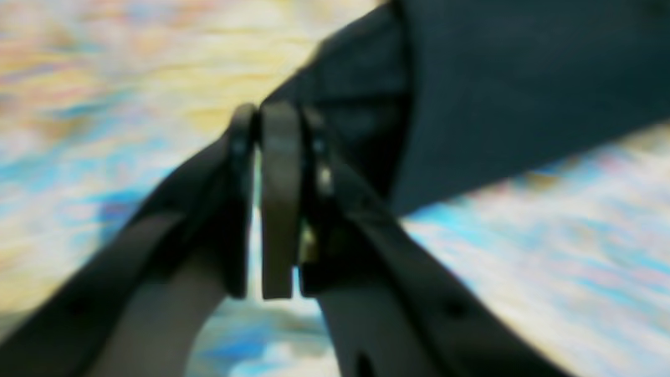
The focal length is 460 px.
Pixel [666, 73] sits 0.235 meters from the camera.
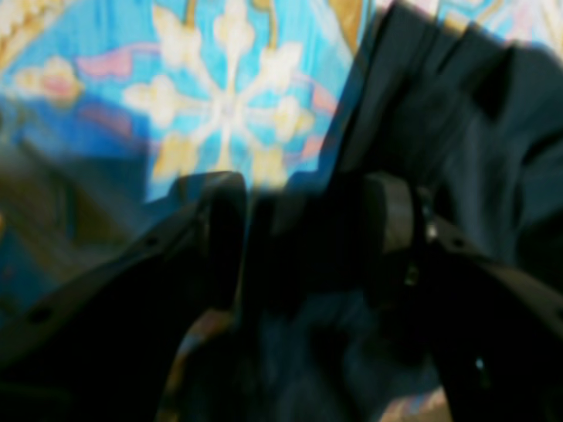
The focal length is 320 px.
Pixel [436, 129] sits 0.105 meters from the camera.
